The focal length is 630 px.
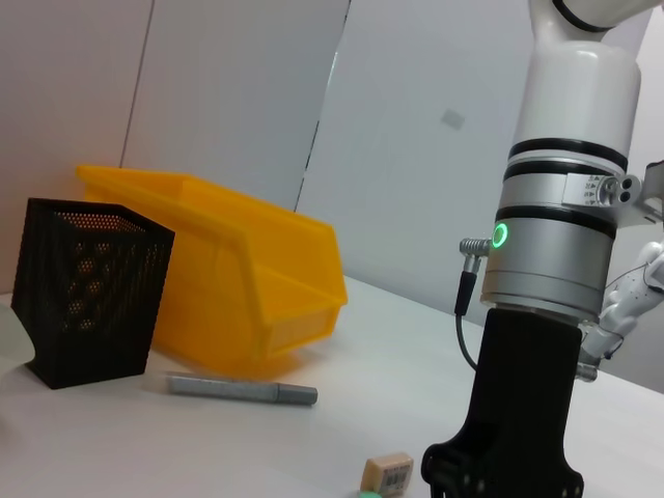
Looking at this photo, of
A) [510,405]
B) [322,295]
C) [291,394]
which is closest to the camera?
[510,405]

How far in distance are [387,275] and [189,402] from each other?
0.556 metres

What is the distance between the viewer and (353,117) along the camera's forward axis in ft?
3.132

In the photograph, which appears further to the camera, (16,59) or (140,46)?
(140,46)

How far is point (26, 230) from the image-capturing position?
43.1cm

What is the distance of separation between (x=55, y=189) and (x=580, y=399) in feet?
1.848

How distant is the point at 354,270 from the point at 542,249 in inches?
25.67

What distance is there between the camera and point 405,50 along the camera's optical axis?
91.6cm

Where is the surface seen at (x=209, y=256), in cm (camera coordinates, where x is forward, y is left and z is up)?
(48.5, 8.9, -0.4)

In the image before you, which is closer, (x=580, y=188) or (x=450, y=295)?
(x=580, y=188)

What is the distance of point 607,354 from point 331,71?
4.912 ft

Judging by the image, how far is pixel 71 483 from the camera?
1.079 ft

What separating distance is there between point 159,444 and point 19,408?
0.283 ft

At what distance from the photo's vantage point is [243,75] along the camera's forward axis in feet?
2.468

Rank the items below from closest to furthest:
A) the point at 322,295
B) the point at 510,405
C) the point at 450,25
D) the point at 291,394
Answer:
the point at 510,405 < the point at 291,394 < the point at 322,295 < the point at 450,25

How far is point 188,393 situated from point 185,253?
0.110 metres

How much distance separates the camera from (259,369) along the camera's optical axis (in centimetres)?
52.9

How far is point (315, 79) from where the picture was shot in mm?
923

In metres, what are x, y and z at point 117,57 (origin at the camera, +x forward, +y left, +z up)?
(0.571, 0.186, 0.174)

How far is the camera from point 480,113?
2.922ft

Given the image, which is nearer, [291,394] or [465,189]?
[291,394]

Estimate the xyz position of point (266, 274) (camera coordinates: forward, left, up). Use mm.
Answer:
(605, 57, -22)

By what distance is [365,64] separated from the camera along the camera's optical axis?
3.079 ft
